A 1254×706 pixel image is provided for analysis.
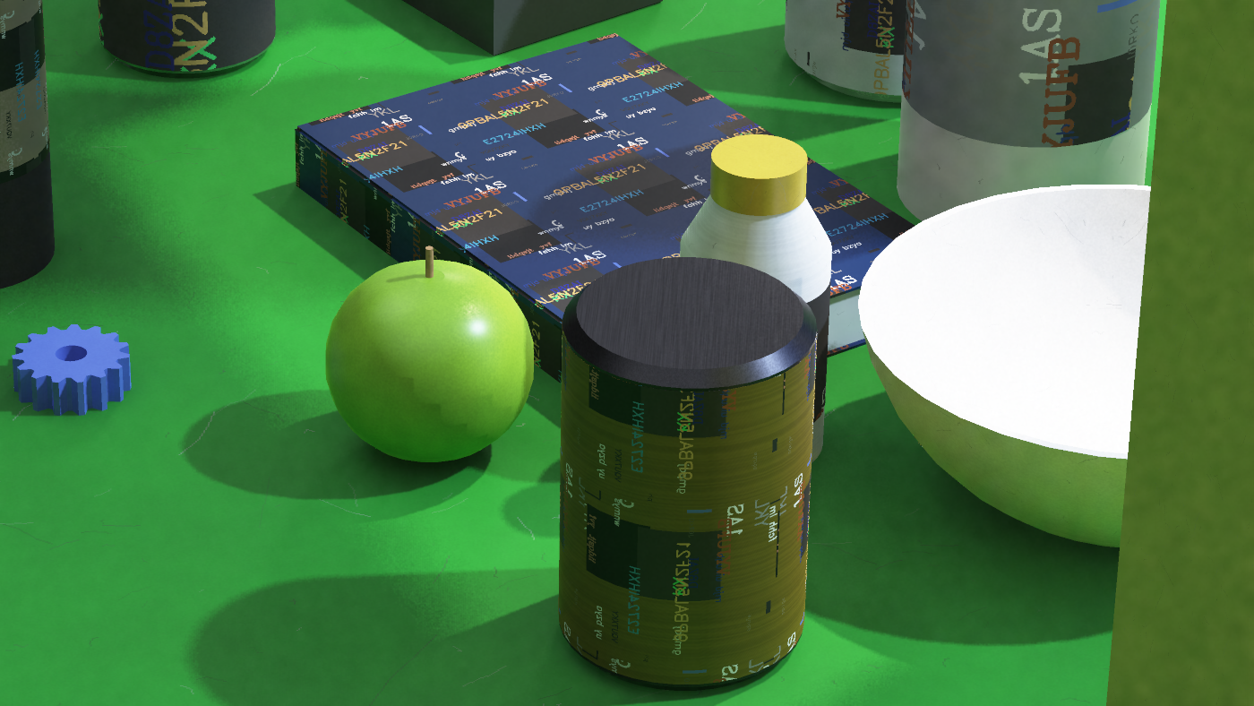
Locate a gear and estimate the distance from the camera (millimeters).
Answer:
(72,370), 1457 millimeters

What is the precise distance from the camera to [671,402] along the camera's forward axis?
1.272m

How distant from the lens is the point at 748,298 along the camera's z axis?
130.7 centimetres

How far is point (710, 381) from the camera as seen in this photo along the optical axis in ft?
4.167

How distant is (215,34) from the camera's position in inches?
65.29

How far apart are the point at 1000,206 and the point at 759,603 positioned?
213 mm

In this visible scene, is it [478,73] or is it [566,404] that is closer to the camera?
[566,404]

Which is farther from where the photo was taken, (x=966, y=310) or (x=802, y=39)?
(x=802, y=39)

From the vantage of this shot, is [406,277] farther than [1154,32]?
No

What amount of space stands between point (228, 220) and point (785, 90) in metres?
0.226

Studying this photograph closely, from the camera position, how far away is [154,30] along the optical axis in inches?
65.20

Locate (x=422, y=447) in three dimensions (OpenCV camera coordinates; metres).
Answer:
(-0.064, 0.030, 1.411)

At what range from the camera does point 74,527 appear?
4.587ft

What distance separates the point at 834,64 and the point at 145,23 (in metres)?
0.255

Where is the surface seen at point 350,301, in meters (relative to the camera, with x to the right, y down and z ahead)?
(-0.087, -0.016, 1.419)

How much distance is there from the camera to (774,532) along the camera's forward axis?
4.283 feet

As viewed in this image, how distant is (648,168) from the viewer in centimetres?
156.2

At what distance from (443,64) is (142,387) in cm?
25.8
